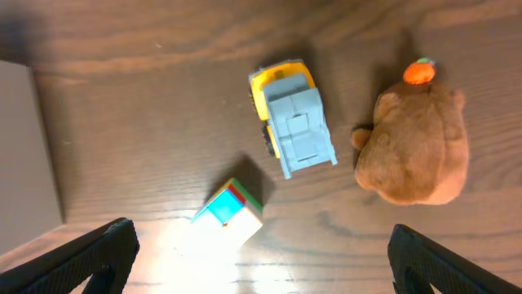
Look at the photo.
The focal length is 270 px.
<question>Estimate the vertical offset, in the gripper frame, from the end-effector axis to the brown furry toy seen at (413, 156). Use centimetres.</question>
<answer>down by 2.2</answer>
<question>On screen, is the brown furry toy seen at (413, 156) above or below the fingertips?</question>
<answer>above</answer>
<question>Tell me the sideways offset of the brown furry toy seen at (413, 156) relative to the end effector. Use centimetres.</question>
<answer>right by 12.1</answer>
